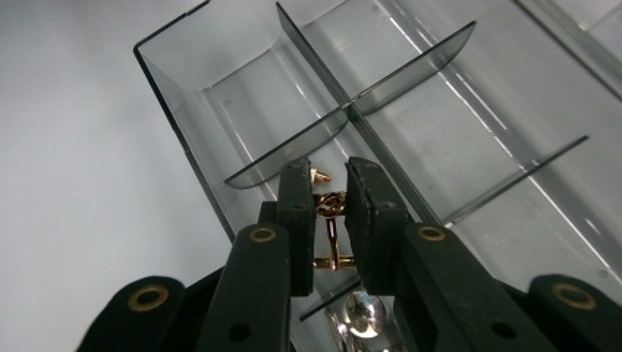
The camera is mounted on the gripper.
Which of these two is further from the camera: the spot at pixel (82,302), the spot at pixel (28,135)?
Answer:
The farther one is the spot at pixel (28,135).
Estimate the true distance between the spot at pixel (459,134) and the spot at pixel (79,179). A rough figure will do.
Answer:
The distance is about 191 mm.
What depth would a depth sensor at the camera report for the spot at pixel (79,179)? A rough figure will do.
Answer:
It's 169 mm away.
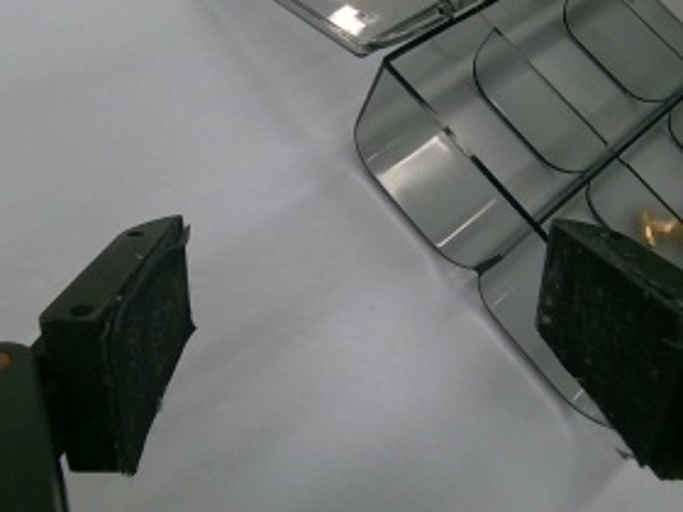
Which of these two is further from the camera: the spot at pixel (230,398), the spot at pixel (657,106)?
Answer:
The farther one is the spot at pixel (657,106).
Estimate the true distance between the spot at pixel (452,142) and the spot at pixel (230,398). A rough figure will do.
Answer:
The distance is about 92 mm.
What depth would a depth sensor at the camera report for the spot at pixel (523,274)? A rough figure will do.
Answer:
It's 179 mm away.
